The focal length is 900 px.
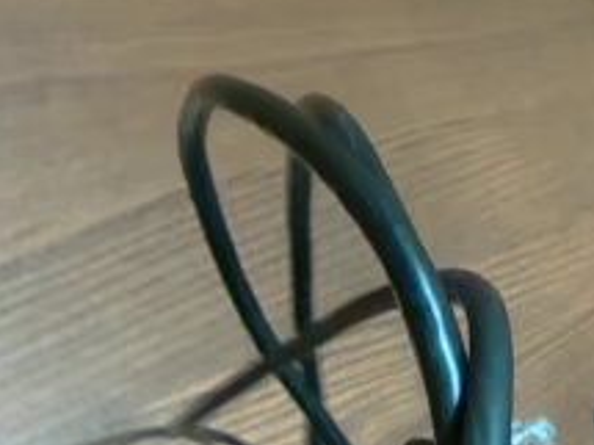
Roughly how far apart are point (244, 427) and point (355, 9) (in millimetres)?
400

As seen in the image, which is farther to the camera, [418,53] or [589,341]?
[418,53]

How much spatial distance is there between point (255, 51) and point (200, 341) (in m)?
0.25

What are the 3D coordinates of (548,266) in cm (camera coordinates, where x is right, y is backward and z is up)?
(19.0, -66.1, -3.4)

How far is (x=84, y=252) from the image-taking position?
0.52 metres

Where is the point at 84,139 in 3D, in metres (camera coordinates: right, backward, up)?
(-0.122, -0.567, 0.050)

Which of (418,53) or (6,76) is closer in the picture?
(6,76)

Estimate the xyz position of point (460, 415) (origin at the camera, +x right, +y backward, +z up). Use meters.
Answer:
(0.017, -0.091, -0.020)

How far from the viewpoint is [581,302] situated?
651 millimetres

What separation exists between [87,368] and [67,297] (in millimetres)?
42

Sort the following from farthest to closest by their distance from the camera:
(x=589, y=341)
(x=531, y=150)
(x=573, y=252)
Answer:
(x=531, y=150) → (x=573, y=252) → (x=589, y=341)

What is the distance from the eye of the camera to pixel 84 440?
457 millimetres

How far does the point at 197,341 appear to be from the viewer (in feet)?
1.68

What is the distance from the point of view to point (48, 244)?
0.51 metres

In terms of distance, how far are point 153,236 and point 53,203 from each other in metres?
0.06

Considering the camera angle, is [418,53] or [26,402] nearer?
[26,402]

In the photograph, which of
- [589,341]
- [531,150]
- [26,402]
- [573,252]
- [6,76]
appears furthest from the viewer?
[531,150]

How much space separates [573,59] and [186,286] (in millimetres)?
514

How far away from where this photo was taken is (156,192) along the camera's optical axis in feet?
1.85

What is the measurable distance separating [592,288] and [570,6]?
397mm

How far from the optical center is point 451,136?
71.2 cm

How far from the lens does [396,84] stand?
28.40 inches

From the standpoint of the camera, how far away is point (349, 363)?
540 mm
